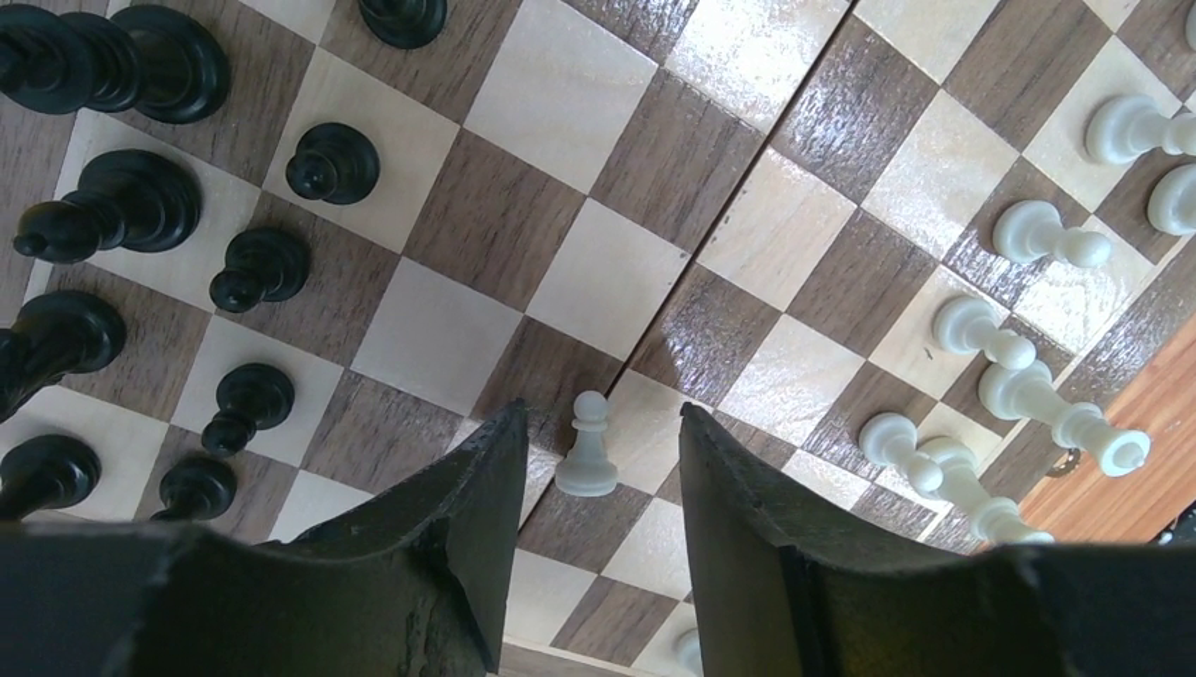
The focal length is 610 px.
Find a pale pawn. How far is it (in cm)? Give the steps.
Location: (1131, 130)
Endpoints: (1140, 96), (1140, 155)
Span in pixels = 155 - 96 = 59 px
Actual span: about 1.4 cm
Distance = focal length * actual span / span in pixels = 610 * 1.4 / 59 = 14.5 cm
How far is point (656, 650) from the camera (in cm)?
19.5
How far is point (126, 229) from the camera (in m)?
0.10
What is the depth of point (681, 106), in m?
0.13
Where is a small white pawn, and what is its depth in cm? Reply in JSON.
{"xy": [969, 332], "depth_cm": 15.4}
